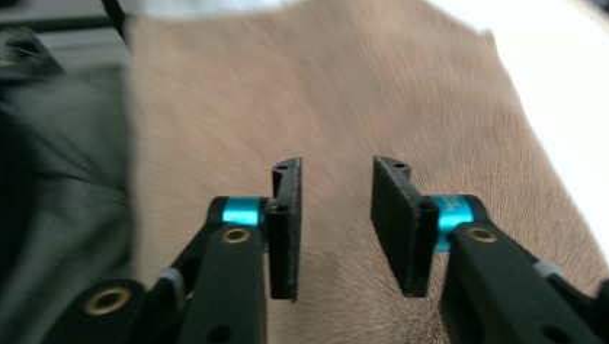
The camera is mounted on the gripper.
- How far back from the lens is point (339, 112)? I need it in m.
- ~0.265 m
- For my depth test, please say which of point (236, 140) and point (95, 48) is the farther object.
- point (95, 48)
- How far is point (137, 151) from where the picture was taken? I need it in m.
- ~0.227 m
